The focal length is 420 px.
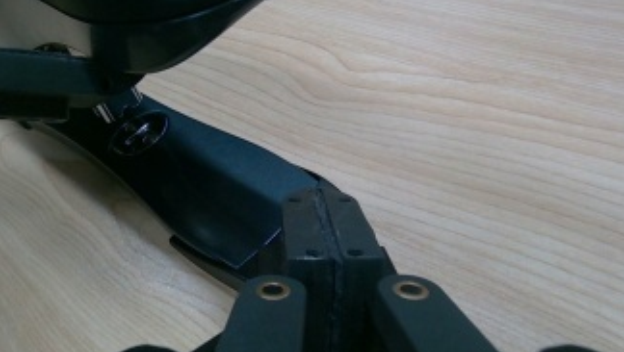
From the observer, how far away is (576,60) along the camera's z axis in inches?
7.59

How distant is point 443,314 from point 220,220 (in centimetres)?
9.7

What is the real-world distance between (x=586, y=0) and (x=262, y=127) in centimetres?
17.3

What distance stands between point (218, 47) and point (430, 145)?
0.139 metres

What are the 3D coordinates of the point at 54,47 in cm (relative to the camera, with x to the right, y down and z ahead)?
(-7.0, -3.5, 11.0)

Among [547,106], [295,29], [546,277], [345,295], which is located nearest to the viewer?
[345,295]

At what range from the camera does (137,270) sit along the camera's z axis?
0.490 ft

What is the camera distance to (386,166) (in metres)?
0.167

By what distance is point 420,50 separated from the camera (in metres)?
0.213

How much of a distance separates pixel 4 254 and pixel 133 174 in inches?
2.55

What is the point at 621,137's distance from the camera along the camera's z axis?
16.2cm

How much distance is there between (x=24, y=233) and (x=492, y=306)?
7.14 inches

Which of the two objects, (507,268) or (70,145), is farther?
(70,145)

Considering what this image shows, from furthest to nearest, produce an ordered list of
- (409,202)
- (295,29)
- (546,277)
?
(295,29) → (409,202) → (546,277)

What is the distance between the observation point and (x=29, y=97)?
9.4 centimetres

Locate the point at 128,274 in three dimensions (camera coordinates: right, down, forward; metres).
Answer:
(-0.068, 0.036, 0.149)

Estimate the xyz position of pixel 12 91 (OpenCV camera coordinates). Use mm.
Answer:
(-65, -18, 86)

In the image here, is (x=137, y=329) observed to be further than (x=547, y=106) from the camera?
No

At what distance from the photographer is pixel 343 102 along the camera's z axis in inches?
7.69

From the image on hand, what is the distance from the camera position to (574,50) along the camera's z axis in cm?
19.7

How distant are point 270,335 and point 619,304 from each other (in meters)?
0.115

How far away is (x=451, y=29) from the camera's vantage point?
0.220 metres

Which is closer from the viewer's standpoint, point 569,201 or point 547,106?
point 569,201
